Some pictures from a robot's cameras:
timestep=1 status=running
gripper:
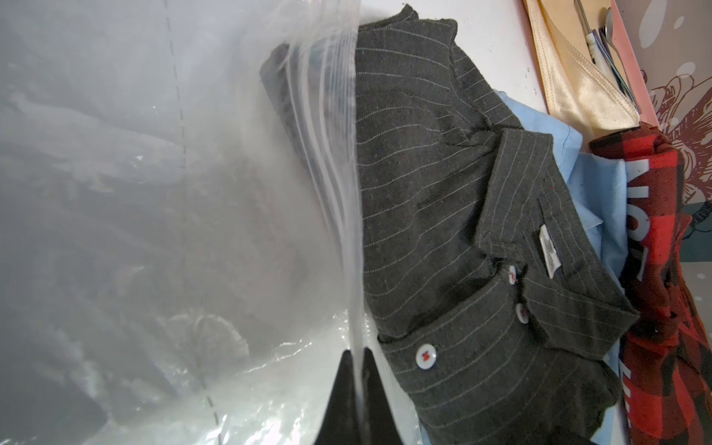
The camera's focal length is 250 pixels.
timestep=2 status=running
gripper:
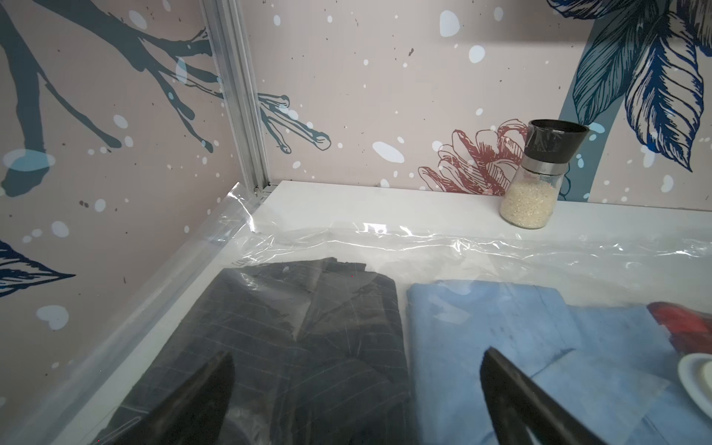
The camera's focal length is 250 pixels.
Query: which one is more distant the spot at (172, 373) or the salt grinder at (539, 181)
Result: Measured from the camera, the farther of the spot at (172, 373) and the salt grinder at (539, 181) is the salt grinder at (539, 181).
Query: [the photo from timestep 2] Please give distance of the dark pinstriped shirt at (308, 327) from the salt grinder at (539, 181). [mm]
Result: Taking depth into account, the dark pinstriped shirt at (308, 327) and the salt grinder at (539, 181) are 329 mm apart.
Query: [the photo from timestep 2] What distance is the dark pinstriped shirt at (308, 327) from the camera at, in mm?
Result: The dark pinstriped shirt at (308, 327) has a depth from the camera of 211 mm.
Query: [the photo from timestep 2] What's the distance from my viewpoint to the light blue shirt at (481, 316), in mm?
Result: Measured from the camera, the light blue shirt at (481, 316) is 219 mm away.
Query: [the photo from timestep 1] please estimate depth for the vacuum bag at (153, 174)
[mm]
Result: Seen from the camera, the vacuum bag at (153, 174) lies at a depth of 119 mm.
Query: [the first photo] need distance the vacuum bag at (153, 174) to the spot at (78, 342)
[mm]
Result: distance from the vacuum bag at (153, 174) to the spot at (78, 342) is roughly 71 mm
